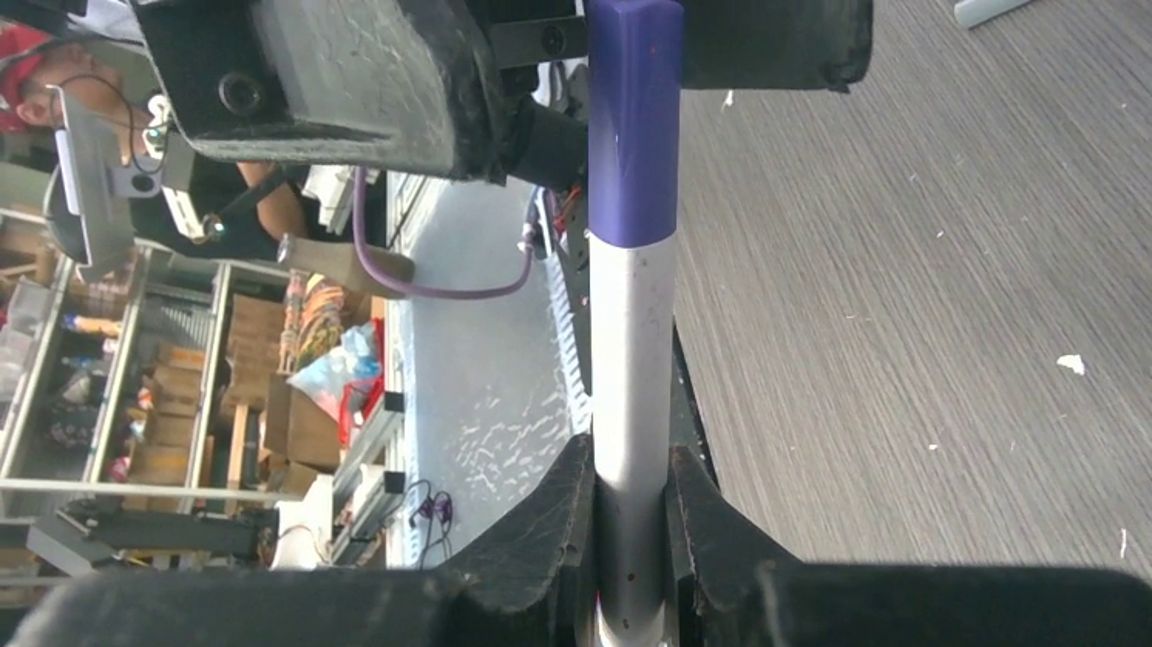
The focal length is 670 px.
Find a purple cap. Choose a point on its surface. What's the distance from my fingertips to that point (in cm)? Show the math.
Where the fingertips would meet: pixel (633, 459), depth ≈ 14.9 cm
Purple cap: pixel (638, 186), depth ≈ 8.8 cm
Forward = object depth − fingertip depth = 8.8 − 14.9 = -6.1 cm
Right of the fingertips ≈ 0.2 cm
Down from the fingertips ≈ -4.3 cm
Distance = √(forward² + right² + down²) = √((-6.1)² + 0.2² + (-4.3)²) = 7.5 cm
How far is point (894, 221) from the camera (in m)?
0.317
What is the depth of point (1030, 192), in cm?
26.7
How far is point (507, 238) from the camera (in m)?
0.692
